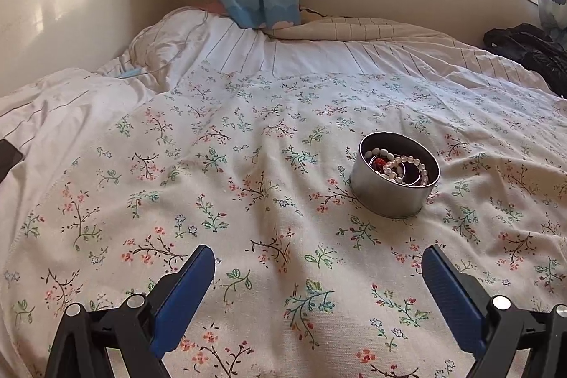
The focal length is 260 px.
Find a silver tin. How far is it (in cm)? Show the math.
Pixel: (389, 198)
Opposite edges: (355, 160), (431, 191)
Span in the image = sqrt((431 - 355)^2 + (191 - 160)^2) = 82 px
Real span: about 8.8 cm
Depth = focal length * real span / span in the image = 260 * 8.8 / 82 = 27.9 cm
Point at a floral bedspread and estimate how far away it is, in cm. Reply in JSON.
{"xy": [317, 323], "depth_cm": 15.1}
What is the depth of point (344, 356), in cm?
13.2
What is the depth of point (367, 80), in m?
0.585
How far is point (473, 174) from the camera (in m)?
0.308
